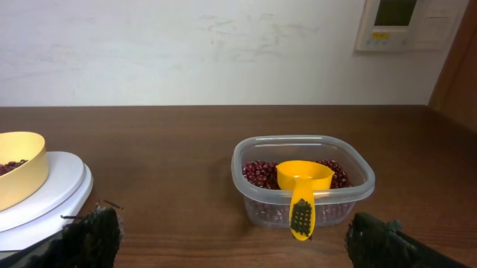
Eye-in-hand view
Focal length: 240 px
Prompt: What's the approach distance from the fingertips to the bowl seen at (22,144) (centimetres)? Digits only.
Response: 21.2

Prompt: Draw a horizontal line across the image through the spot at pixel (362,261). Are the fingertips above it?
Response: yep

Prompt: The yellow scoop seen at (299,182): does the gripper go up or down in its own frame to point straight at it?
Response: down

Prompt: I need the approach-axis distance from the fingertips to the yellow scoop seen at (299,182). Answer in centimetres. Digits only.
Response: 14.1

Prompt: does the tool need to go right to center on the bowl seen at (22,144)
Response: nope

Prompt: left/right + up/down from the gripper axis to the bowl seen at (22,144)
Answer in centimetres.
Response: left 28.8; down 7.6

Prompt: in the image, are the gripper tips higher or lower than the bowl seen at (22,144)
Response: lower

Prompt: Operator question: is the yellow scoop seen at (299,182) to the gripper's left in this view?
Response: nope

